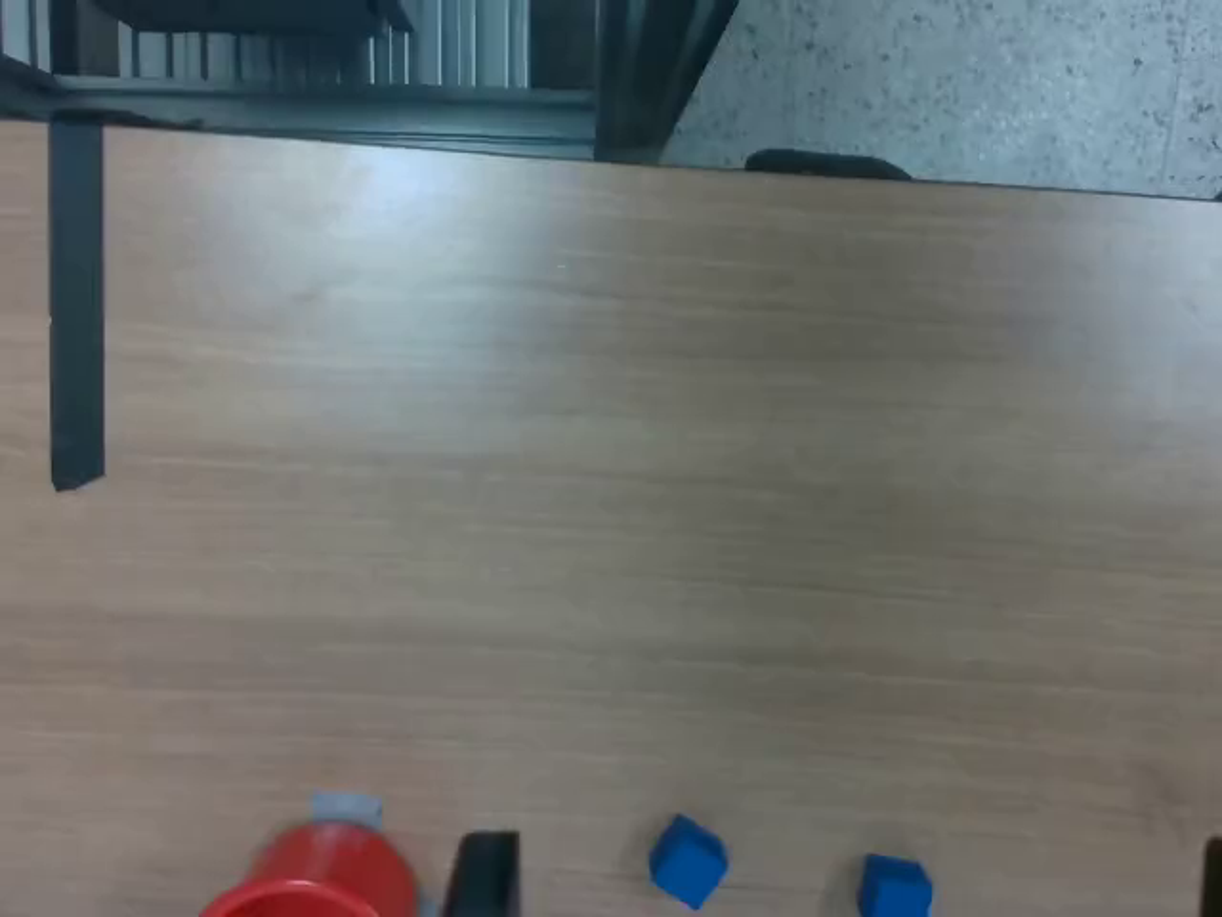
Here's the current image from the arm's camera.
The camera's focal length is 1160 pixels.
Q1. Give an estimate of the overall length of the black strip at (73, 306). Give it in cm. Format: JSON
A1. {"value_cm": 15.6}

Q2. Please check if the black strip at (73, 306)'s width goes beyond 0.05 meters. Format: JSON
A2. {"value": false}

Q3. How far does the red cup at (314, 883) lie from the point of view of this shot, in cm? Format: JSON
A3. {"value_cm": 46.9}

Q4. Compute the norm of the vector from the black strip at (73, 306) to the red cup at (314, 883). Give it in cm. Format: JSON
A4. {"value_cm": 26.3}

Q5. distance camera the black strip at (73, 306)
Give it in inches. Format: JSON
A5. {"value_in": 19.9}

